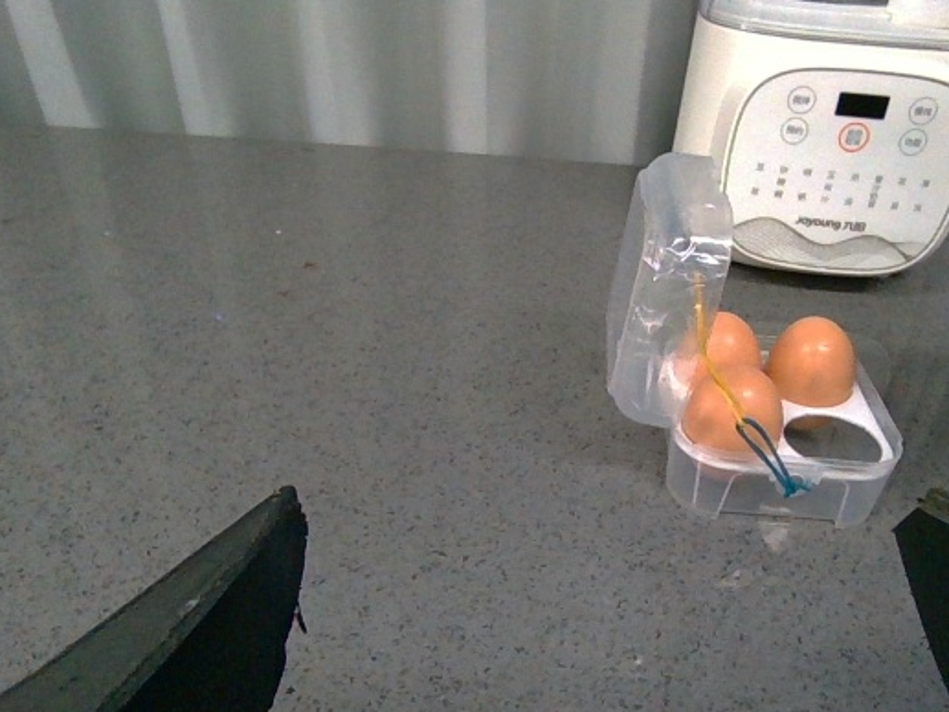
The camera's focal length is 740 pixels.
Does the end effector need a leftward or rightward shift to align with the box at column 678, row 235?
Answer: right
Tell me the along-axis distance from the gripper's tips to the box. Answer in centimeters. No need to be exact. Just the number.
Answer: 17
